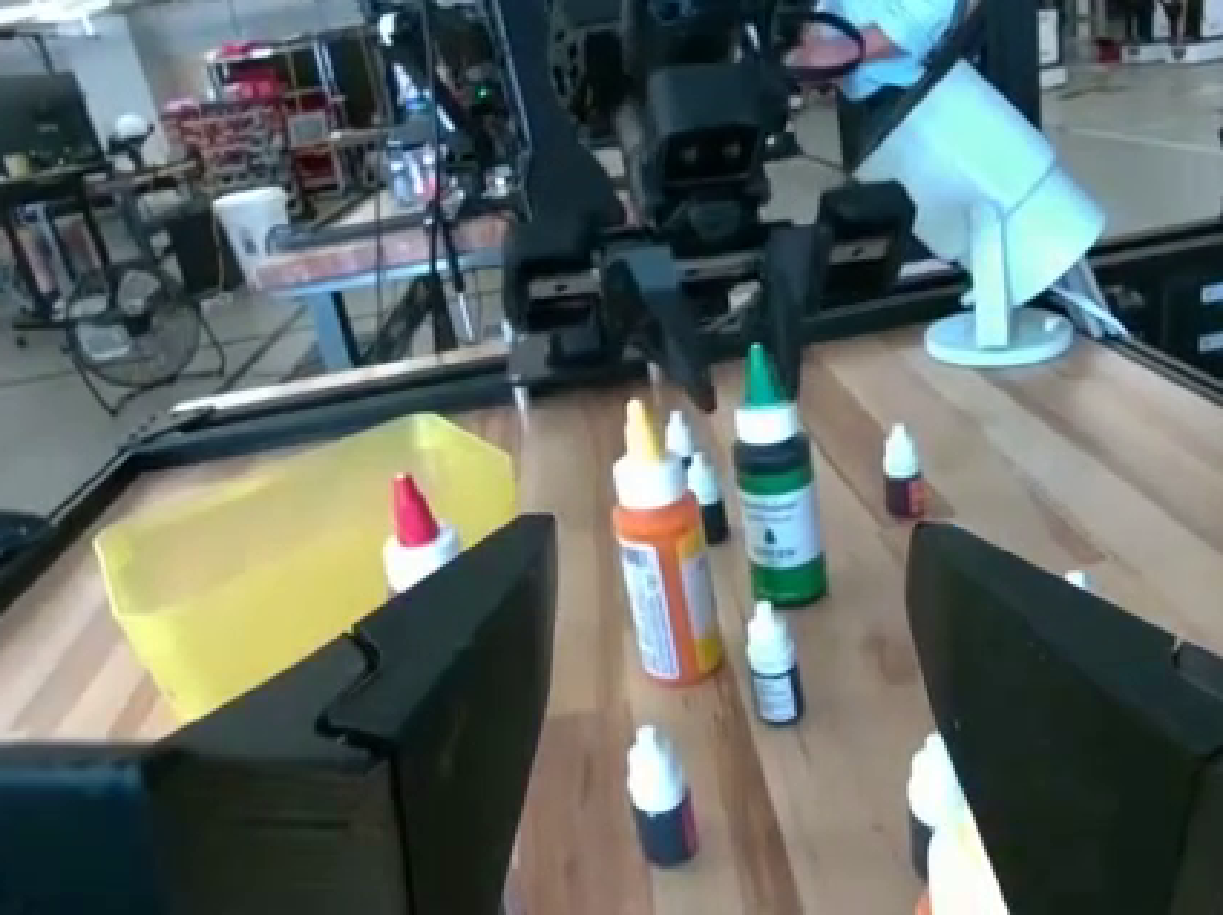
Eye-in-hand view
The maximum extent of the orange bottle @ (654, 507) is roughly 5 inches.
